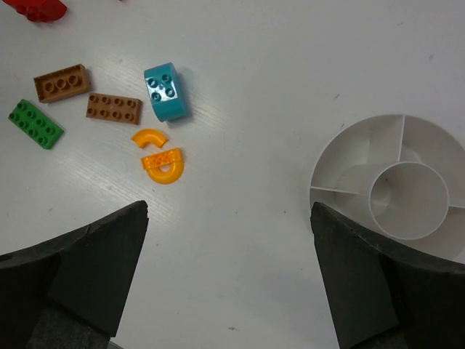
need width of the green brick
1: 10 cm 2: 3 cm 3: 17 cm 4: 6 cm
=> 2
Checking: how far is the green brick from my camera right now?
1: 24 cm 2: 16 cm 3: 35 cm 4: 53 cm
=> 3
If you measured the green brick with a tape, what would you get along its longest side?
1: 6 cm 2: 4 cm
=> 1
